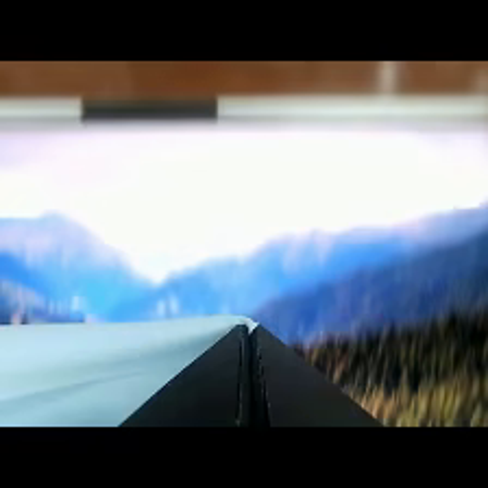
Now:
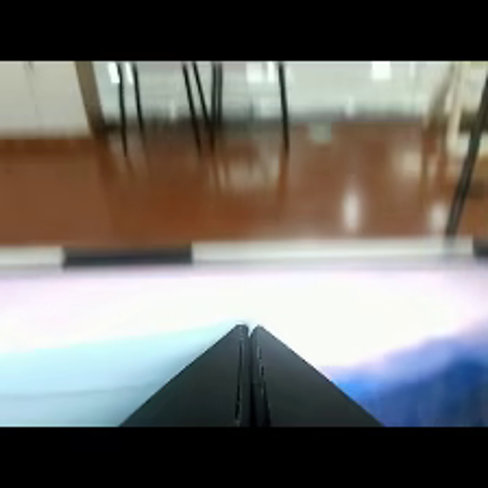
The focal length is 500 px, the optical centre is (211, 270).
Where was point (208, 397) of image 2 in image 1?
on the gripper
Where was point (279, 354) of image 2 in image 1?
on the gripper
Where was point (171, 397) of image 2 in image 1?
on the gripper
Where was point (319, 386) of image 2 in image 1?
on the gripper
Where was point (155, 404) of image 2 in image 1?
on the gripper
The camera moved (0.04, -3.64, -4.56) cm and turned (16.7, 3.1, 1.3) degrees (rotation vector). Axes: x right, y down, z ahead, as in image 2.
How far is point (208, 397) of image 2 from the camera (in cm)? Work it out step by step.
In image 1: it moves with the camera, so can't triangulate
Depth by eye ≈ 11.7 cm
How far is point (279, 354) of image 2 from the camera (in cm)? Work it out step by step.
In image 1: it moves with the camera, so can't triangulate
Depth by eye ≈ 15.1 cm
